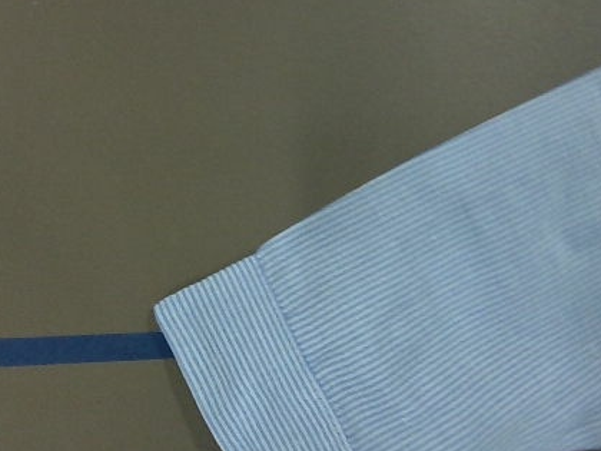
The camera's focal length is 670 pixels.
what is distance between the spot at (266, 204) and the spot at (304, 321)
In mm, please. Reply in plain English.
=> The vector from the spot at (266, 204) to the spot at (304, 321) has a length of 48 mm.
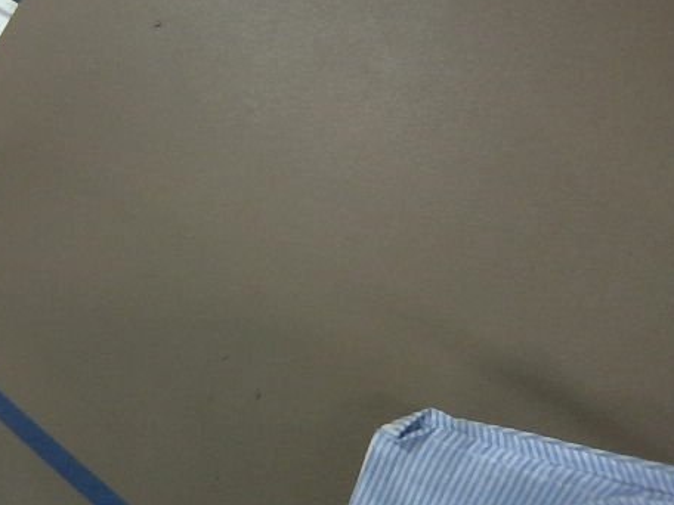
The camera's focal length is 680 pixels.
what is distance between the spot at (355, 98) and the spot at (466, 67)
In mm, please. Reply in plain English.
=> The vector from the spot at (355, 98) to the spot at (466, 67) has a length of 46 mm.
